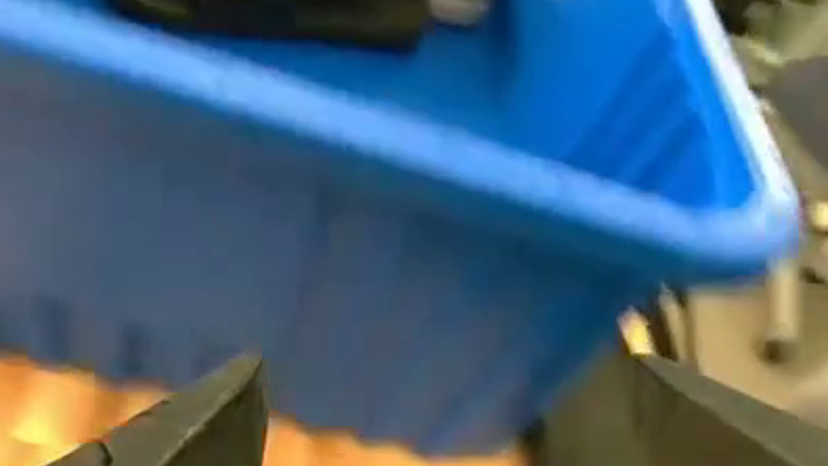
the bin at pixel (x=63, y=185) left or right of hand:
left
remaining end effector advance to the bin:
11.8 centimetres
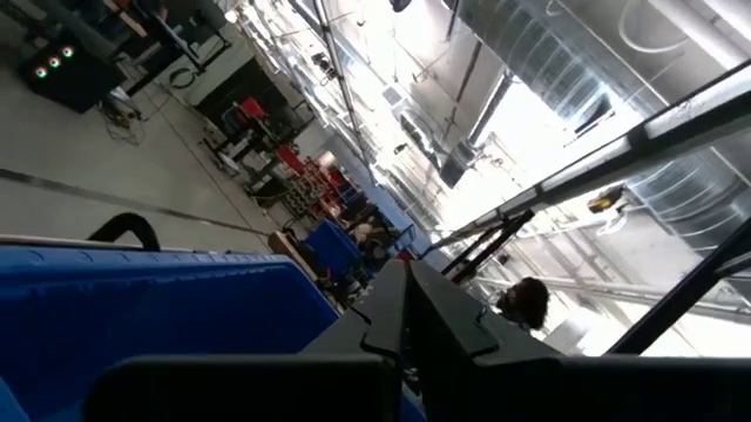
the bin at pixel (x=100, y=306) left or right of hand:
left
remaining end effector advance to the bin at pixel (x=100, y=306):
12.5 centimetres
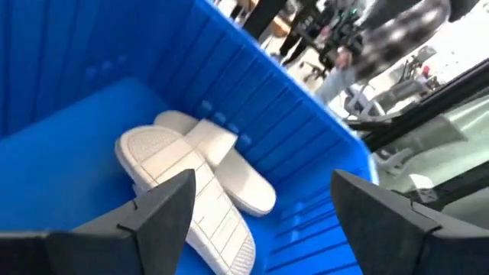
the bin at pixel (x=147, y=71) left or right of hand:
left
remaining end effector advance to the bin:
36.8 centimetres
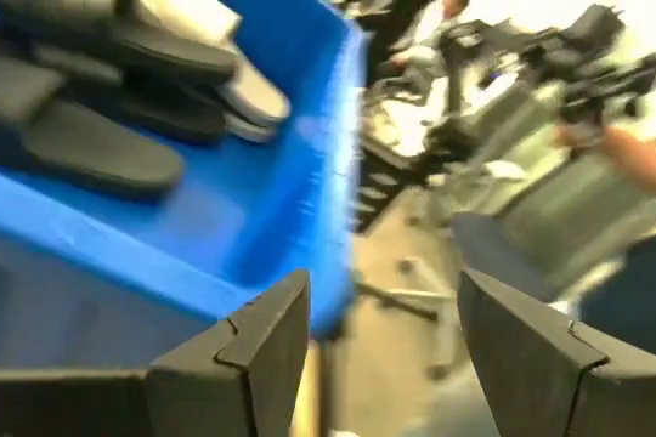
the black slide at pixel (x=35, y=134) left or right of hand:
left
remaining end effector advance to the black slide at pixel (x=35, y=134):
24.9 centimetres
